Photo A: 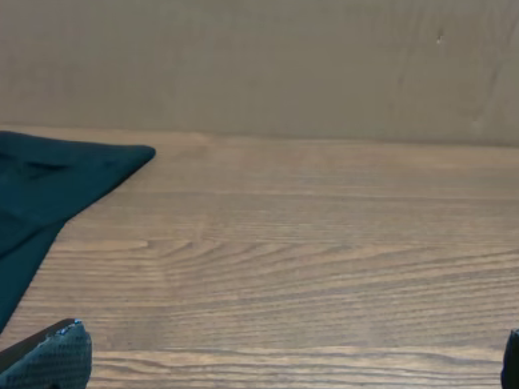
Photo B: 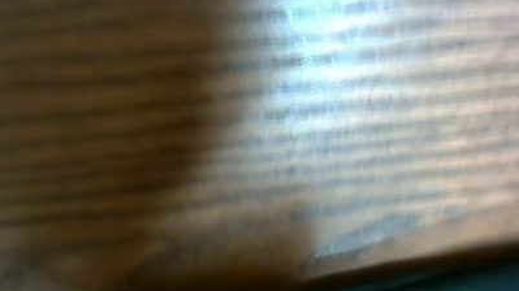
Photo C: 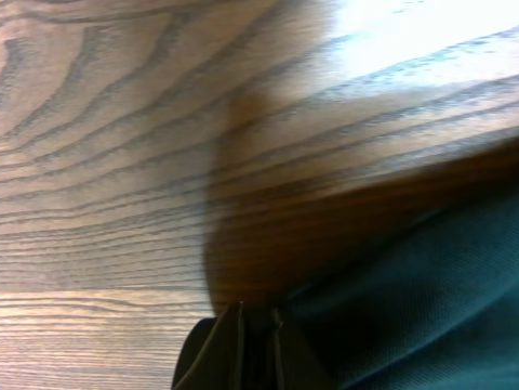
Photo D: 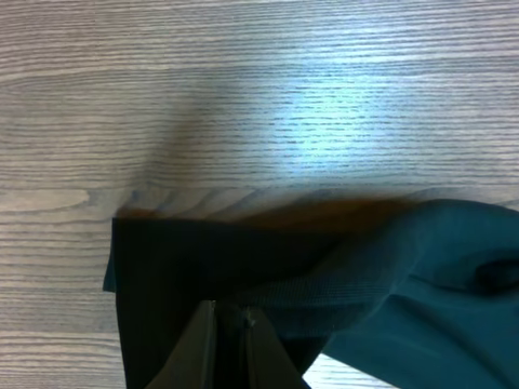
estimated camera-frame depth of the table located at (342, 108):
26.1 cm.
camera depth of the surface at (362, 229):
27.6 cm.
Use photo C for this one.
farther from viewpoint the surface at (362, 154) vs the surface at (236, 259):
The surface at (236, 259).
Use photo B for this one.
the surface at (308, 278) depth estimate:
9.9 cm.
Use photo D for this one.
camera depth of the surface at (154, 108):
25.7 cm.
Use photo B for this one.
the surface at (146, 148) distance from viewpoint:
8.4 cm.
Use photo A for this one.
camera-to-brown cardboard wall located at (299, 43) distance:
54.8 cm.
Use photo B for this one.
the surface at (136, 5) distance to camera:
7.7 cm.
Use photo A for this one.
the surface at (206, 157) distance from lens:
54.8 cm.
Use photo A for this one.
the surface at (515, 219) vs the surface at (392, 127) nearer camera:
The surface at (515, 219).
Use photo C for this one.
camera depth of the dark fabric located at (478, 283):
13.5 cm.
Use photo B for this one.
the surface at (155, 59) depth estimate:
8.0 cm.
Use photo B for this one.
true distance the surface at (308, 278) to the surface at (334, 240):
1.1 cm.
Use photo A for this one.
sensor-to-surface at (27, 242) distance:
38.4 cm.
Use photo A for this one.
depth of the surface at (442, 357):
29.3 cm.
